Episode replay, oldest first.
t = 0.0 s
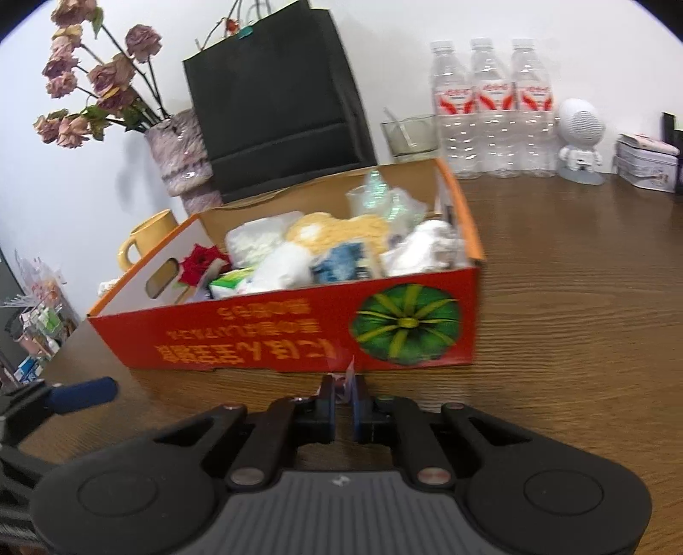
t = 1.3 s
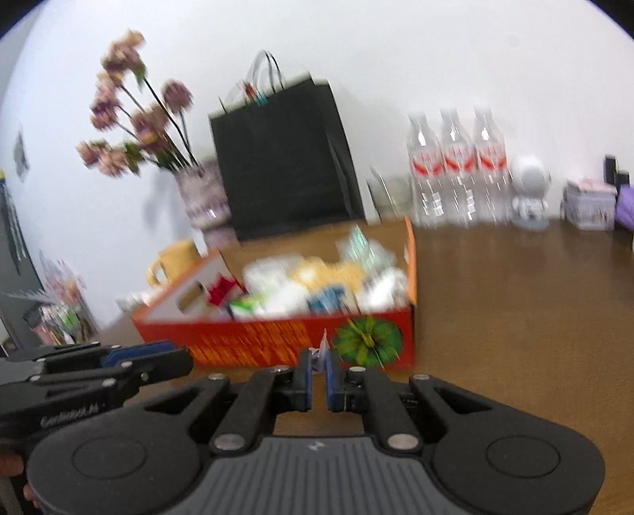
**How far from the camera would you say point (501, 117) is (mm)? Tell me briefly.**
Approximately 413 millimetres.

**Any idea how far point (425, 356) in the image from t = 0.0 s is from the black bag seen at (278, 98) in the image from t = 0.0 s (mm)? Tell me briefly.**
Straight line: 407 millimetres.

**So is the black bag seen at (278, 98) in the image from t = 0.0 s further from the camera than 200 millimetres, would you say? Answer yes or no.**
yes

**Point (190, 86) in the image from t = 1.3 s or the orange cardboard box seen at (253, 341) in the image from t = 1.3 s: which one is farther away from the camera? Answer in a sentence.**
Point (190, 86) in the image from t = 1.3 s is further away.

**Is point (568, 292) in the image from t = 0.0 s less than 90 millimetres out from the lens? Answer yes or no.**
no

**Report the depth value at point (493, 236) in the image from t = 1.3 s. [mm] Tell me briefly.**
About 444 millimetres.

